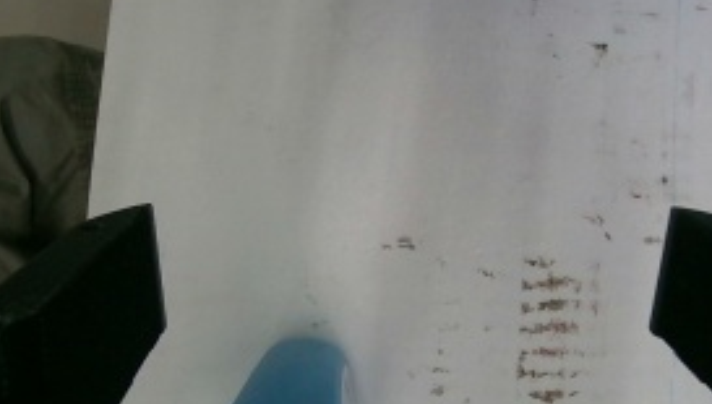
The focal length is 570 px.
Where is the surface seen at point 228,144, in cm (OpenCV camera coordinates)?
(-6.6, -3.0, 29.2)

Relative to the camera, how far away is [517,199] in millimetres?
290

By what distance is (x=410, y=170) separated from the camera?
291mm

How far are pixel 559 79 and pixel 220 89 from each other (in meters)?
0.176

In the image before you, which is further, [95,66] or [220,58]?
[95,66]

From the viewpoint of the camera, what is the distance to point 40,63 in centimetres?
37.8

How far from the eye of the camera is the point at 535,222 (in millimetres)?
289

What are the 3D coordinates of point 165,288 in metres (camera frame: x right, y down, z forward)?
(-0.097, 0.044, 0.288)

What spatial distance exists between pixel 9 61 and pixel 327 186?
0.253m

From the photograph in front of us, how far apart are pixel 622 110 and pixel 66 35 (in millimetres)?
950

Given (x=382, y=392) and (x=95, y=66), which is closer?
(x=382, y=392)

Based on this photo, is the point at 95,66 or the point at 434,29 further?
the point at 95,66

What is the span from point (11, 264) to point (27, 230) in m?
0.026

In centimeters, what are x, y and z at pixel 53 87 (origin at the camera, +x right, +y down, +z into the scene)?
(-20.0, -7.6, 37.1)

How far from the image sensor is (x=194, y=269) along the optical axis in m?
0.289

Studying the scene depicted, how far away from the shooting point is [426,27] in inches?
11.61

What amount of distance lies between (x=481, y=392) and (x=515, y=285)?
2.21 inches

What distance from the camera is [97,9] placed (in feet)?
3.159

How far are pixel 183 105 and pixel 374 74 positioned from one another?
0.329ft

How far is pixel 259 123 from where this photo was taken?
0.293m

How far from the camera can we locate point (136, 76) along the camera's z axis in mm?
295
